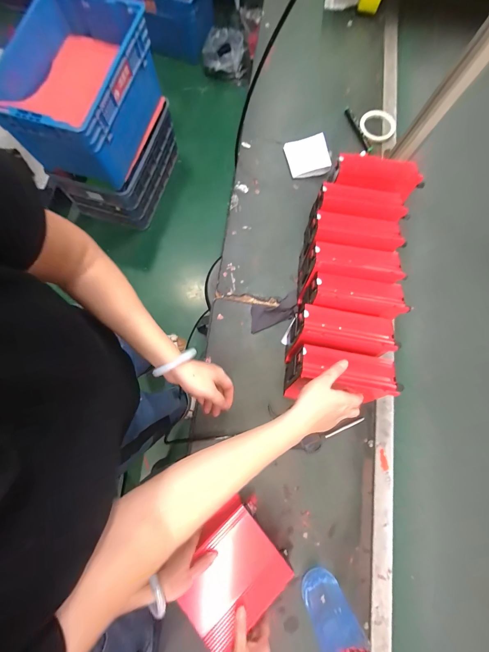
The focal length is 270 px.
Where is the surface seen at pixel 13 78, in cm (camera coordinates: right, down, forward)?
(-89.1, -95.6, 103.9)

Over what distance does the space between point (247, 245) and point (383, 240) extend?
0.996 ft

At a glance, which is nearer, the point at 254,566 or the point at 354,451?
the point at 254,566

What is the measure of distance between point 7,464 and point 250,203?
0.686m

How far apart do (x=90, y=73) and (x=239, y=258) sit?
1.066 meters

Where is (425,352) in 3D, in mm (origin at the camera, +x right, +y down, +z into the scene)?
(626, 93, 932)

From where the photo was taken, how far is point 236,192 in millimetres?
711

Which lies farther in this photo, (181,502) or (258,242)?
(258,242)

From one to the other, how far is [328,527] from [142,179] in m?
1.461

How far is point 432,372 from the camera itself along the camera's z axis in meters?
0.914

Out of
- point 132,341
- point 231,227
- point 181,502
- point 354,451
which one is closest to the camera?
point 181,502

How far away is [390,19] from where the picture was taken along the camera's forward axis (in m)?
0.805

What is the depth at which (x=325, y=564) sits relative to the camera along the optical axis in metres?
0.527

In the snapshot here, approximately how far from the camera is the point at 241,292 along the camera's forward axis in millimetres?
653

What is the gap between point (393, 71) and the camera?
0.851 meters

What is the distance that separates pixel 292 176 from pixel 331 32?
0.516 metres

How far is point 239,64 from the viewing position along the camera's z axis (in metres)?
1.490

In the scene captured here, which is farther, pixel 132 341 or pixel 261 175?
pixel 261 175

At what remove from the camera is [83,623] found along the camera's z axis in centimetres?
20.8

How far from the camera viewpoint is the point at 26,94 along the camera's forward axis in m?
1.098

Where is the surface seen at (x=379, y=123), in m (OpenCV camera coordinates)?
(0.376, -0.563, 0.749)

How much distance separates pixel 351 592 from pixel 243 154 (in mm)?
1013

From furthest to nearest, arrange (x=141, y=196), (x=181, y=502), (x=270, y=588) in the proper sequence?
(x=141, y=196) > (x=270, y=588) > (x=181, y=502)
